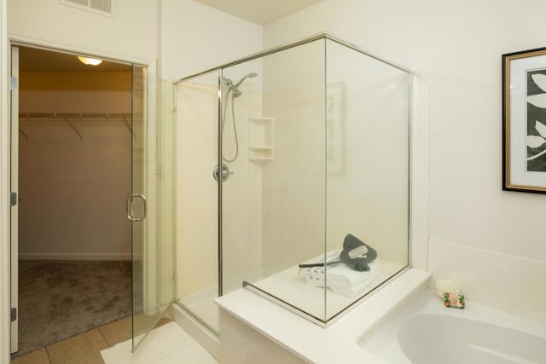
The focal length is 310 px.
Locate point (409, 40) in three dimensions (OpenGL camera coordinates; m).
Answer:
(0.89, 0.93, -2.02)

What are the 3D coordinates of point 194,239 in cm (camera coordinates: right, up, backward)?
(-66, -49, -258)

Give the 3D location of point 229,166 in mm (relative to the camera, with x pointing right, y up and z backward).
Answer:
(-315, 112, -2250)

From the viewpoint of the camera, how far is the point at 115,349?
2104 millimetres

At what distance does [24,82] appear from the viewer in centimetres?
388

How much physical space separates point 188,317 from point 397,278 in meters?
1.53

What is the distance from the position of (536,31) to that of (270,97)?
147 centimetres

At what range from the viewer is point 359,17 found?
2.27m

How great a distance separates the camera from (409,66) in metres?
2.04

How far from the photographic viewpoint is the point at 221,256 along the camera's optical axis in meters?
2.23

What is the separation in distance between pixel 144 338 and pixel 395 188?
2013 millimetres

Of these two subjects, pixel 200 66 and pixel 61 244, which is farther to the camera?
pixel 61 244

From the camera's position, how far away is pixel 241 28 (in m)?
2.89

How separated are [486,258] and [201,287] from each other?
2050mm

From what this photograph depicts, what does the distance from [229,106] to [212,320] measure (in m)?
1.57

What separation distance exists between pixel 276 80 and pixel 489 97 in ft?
4.03

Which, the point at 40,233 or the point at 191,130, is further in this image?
the point at 40,233

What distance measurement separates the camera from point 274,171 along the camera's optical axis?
212 cm

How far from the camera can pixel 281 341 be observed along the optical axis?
1351 millimetres

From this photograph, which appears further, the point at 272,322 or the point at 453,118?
the point at 453,118

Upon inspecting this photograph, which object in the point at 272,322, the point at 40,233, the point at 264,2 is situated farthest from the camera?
the point at 40,233

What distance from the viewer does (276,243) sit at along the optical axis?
84.7 inches

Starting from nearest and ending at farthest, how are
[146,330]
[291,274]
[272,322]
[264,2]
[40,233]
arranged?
1. [272,322]
2. [291,274]
3. [146,330]
4. [264,2]
5. [40,233]
